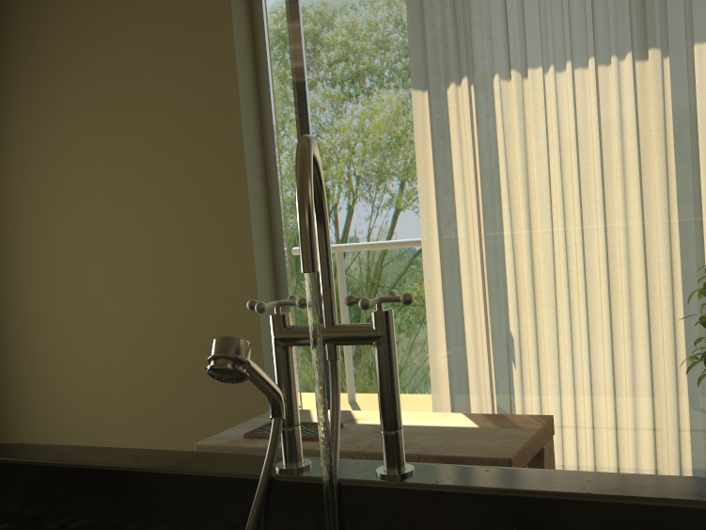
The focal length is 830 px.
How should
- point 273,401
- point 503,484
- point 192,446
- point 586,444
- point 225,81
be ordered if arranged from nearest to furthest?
1. point 503,484
2. point 273,401
3. point 586,444
4. point 225,81
5. point 192,446

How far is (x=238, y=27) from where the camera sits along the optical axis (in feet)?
12.5

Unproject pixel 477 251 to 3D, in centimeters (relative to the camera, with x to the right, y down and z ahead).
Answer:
(50, -5, 331)

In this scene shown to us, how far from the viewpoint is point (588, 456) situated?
3.16 m

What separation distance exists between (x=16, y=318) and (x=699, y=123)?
3.52 m

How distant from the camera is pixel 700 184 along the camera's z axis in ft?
9.51

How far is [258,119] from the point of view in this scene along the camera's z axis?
12.8 feet

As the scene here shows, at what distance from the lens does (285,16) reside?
151 inches

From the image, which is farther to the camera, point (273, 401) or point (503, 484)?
point (273, 401)

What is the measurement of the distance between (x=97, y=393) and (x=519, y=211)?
7.91 ft

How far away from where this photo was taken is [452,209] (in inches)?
131

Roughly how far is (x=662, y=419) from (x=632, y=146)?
100 cm

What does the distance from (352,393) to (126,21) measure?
206 cm

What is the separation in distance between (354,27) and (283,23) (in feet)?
1.21

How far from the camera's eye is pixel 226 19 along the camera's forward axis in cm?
378

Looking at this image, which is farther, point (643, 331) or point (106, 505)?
point (643, 331)

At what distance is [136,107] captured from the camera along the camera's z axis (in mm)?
4054

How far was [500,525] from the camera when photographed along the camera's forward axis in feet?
3.39

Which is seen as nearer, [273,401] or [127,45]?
[273,401]

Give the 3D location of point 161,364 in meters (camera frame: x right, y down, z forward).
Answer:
(-0.94, 0.49, 4.11)

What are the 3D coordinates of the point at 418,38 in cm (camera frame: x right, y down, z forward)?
(26, -90, 334)

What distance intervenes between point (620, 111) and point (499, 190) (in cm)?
53

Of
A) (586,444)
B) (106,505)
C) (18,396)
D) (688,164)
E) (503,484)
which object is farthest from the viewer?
(18,396)
